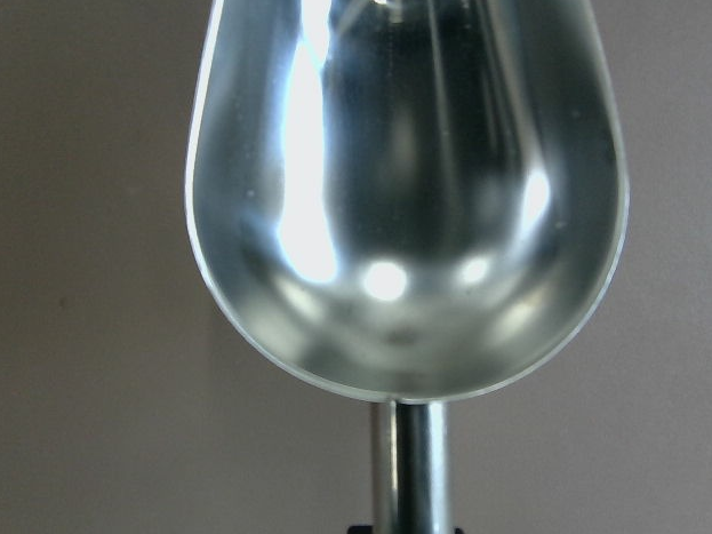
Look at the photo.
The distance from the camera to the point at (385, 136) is 110 mm.
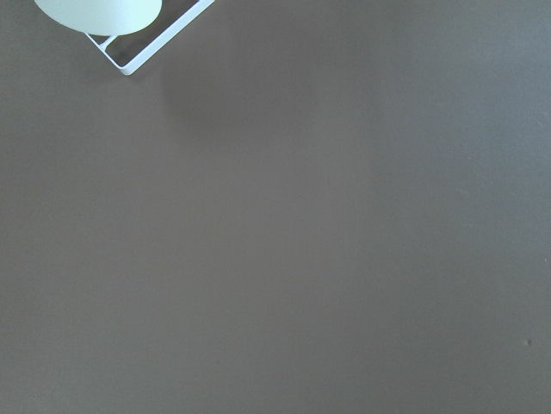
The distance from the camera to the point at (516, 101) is 348 mm.
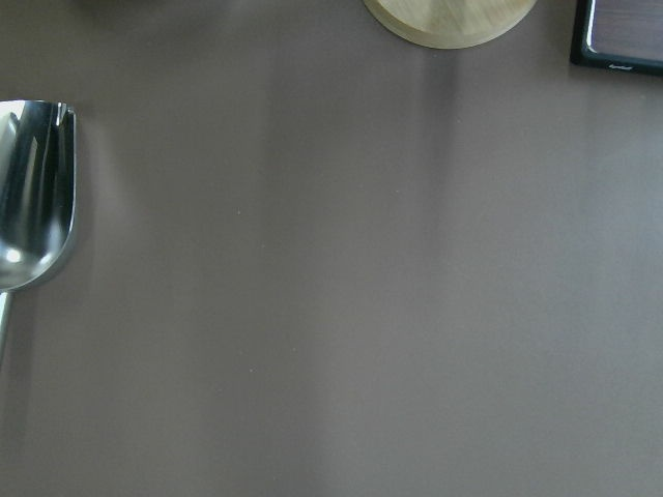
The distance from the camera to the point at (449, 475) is 360 mm.
